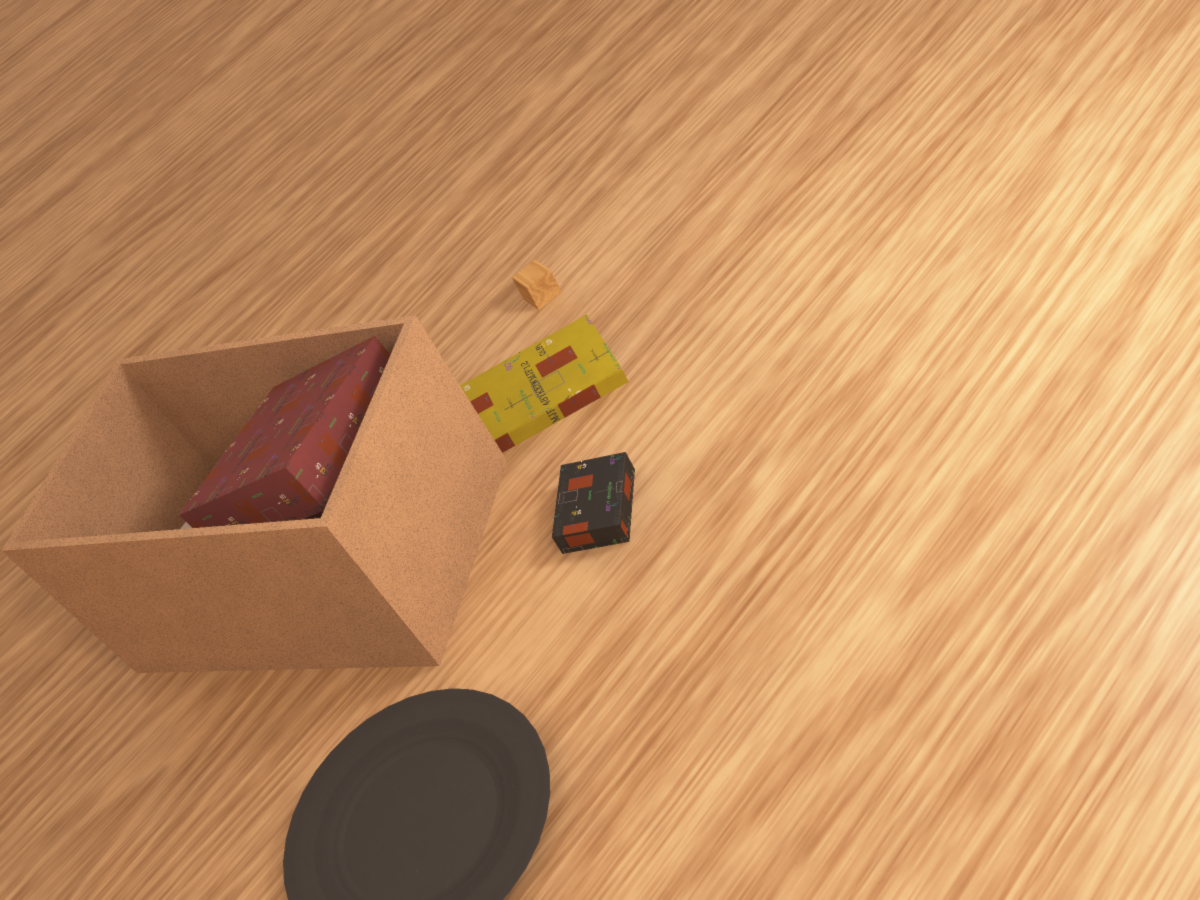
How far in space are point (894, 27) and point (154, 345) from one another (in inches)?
43.30

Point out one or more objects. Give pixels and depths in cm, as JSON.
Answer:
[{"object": "book", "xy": [544, 383], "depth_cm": 147.1}, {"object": "box", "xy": [292, 444], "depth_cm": 120.0}]

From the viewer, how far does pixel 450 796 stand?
1167 millimetres

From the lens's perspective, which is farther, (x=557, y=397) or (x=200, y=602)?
(x=557, y=397)

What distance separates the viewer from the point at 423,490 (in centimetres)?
127.9

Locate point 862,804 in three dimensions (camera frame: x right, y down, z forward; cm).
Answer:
(20.2, 27.3, 102.4)

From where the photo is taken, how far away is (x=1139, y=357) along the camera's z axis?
3.988 ft

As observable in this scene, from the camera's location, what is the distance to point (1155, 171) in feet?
4.494

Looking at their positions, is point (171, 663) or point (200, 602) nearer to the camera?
point (200, 602)

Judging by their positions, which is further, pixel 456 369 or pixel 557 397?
pixel 456 369

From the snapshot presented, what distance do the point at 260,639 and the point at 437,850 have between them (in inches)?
12.13

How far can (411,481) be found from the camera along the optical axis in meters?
1.261

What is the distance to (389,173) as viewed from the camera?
1.961m

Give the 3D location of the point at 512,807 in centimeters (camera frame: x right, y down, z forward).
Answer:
(-7.4, 30.4, 112.9)

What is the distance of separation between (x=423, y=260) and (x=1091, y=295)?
865 millimetres

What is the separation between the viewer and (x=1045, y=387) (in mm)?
1233

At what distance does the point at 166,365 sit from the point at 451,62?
35.88 inches

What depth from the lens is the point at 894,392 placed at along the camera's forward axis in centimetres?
129.8
